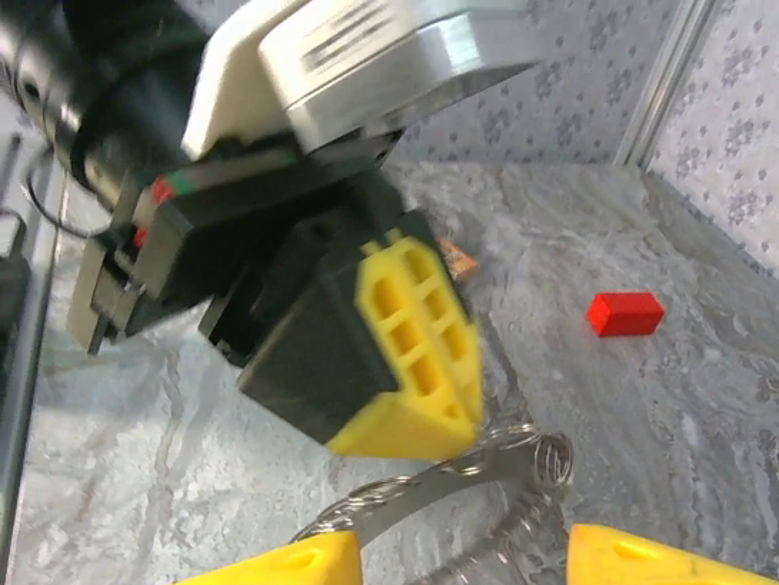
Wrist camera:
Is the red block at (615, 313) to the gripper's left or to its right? Pretty sure it's right.
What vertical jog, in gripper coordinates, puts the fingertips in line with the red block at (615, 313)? It's 114 mm down.
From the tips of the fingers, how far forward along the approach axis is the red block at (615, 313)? 386 mm ahead.
